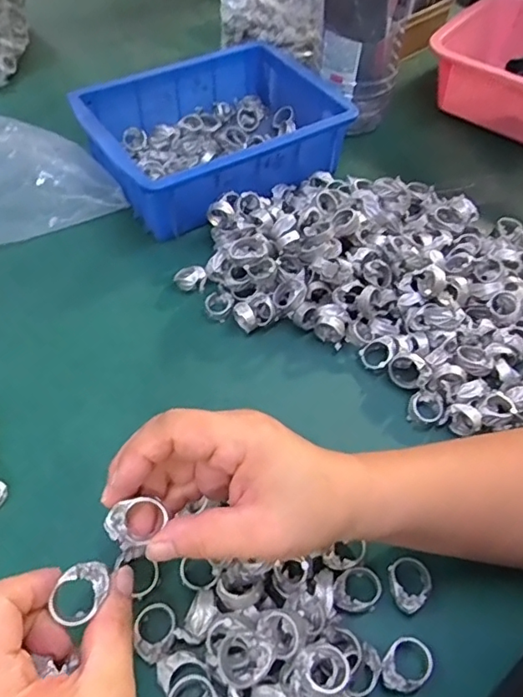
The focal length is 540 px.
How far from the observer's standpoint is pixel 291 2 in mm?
626

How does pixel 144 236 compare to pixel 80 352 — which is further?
pixel 144 236

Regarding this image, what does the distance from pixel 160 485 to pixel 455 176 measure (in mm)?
502

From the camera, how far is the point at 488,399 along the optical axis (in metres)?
0.404

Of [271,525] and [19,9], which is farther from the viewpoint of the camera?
[19,9]

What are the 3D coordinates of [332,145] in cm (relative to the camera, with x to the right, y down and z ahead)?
(7.3, -20.7, 54.8)

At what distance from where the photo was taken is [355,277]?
0.459 m

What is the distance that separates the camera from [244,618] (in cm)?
29.9

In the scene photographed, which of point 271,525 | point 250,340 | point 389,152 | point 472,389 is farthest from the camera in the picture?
point 389,152

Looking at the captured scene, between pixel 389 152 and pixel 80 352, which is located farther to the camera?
pixel 389 152

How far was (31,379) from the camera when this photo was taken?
1.378ft

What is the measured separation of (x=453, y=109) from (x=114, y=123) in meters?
0.398

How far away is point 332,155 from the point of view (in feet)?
1.821

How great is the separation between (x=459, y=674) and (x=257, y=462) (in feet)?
0.615

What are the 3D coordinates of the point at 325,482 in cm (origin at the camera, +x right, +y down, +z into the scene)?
(3.1, 6.4, 25.8)

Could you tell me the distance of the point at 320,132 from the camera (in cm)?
52.2

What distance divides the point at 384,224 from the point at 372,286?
78 mm

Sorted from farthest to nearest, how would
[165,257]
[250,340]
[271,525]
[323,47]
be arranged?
[323,47] → [165,257] → [250,340] → [271,525]

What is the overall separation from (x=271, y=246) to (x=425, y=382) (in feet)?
0.562

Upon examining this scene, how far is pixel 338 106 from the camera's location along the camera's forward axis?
55.1 cm

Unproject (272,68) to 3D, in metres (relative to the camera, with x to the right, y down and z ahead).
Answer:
(0.013, -0.315, 0.603)

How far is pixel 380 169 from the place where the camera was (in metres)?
0.603

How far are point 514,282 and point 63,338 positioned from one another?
386mm
